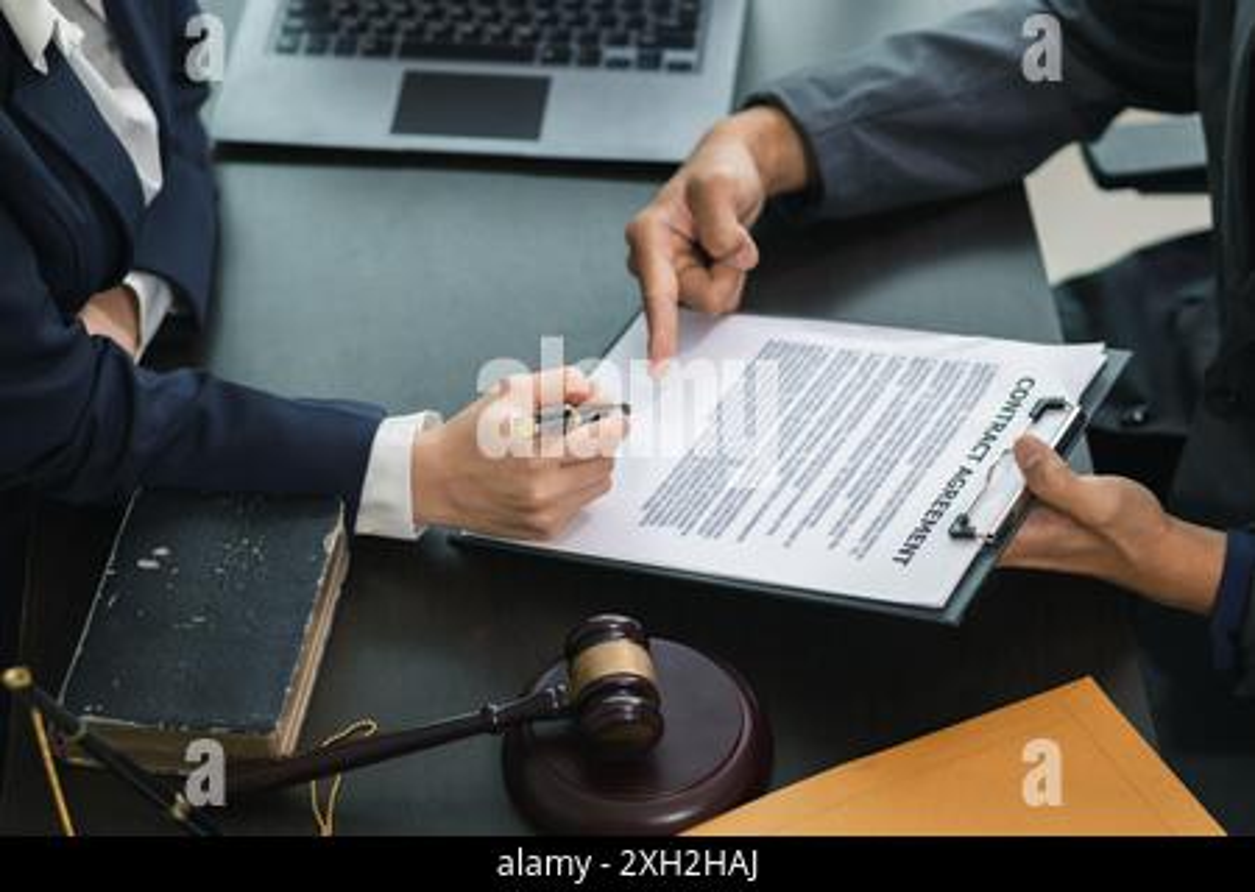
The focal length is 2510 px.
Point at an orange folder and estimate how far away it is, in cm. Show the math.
Position in the image: (994, 784)
Endpoints: (698, 829), (1167, 767)
Span in the image = √((1167 - 698)² + (829 - 767)²) = 473 px
Real span ≈ 23.0 cm
Distance from the camera = focal length × real span / span in the image = 2510 × 23.0 / 473 = 122.1 cm
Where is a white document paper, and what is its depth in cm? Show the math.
Position in the image: (818, 450)
Endpoints: (550, 544), (1103, 366)
Span in the image = √((1103 - 550)² + (544 - 366)²) = 581 px
Real span ≈ 31.7 cm
Distance from the camera = focal length × real span / span in the image = 2510 × 31.7 / 581 = 136.9 cm
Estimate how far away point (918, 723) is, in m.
1.261
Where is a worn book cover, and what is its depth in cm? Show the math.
Position in the image: (210, 625)
Endpoints: (76, 759), (310, 500)
Span in the image = √((310 - 76)² + (759 - 500)²) = 349 px
Real span ≈ 17.8 cm
Distance from the camera = focal length × real span / span in the image = 2510 × 17.8 / 349 = 128.0 cm
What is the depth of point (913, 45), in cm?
159.3
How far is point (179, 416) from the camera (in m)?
1.366
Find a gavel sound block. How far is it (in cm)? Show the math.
Position in the image: (656, 779)
Endpoints: (511, 795), (765, 723)
Span in the image = √((765 - 511)² + (795 - 723)²) = 264 px
Real span ≈ 12.8 cm
Distance from the camera = focal length × real span / span in the image = 2510 × 12.8 / 264 = 121.7 cm
